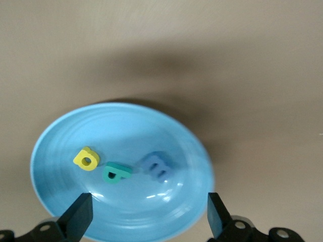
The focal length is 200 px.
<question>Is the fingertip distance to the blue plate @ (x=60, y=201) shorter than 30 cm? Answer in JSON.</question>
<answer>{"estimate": true}</answer>
